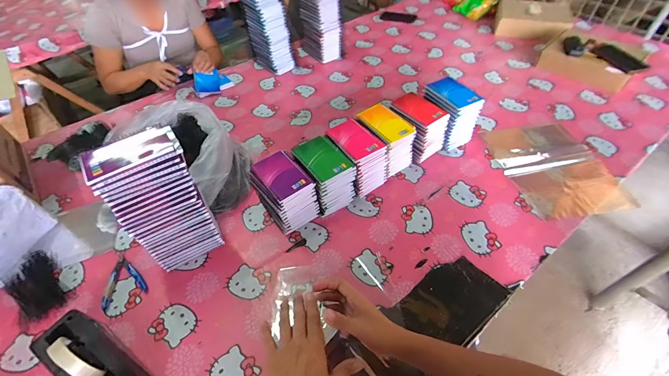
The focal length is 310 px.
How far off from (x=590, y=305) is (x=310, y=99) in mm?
1719

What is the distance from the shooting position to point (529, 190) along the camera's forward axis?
794 millimetres

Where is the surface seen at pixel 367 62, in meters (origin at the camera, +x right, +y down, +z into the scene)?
(0.130, -0.501, 1.246)

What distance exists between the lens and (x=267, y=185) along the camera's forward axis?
0.661 metres

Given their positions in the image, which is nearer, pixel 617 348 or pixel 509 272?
pixel 509 272

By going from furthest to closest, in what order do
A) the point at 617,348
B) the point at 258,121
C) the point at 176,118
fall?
1. the point at 617,348
2. the point at 258,121
3. the point at 176,118

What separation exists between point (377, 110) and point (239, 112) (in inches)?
19.87

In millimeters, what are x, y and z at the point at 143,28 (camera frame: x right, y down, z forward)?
(-707, -592, 1153)

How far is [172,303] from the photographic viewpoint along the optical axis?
0.637 meters

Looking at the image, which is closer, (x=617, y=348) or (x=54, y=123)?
(x=617, y=348)

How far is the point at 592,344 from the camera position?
1566 mm

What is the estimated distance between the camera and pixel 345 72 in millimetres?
1210

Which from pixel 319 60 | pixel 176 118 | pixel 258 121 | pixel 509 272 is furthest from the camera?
pixel 319 60

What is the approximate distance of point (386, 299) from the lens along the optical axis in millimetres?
617

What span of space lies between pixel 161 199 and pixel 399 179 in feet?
1.830

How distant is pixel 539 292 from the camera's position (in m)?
1.757

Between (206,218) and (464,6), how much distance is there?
5.093ft

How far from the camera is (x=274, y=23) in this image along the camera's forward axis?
1088 mm

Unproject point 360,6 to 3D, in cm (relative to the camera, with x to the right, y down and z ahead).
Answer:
(21.2, -149.5, 256.2)

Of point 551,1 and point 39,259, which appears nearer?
point 39,259

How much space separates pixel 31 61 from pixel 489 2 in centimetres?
231.7

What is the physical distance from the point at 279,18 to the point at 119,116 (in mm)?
643

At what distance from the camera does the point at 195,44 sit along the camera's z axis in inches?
52.01
